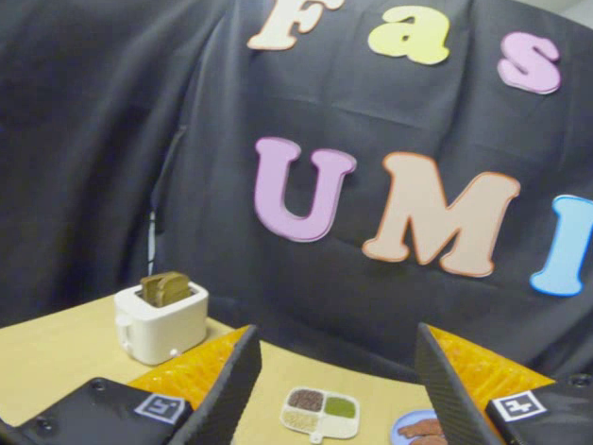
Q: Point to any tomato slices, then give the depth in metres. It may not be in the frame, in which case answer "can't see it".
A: can't see it
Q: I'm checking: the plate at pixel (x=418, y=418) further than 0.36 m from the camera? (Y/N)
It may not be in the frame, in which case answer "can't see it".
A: Y
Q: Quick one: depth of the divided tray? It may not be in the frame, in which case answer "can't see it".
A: 0.519 m
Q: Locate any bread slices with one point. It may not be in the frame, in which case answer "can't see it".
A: (x=165, y=288)
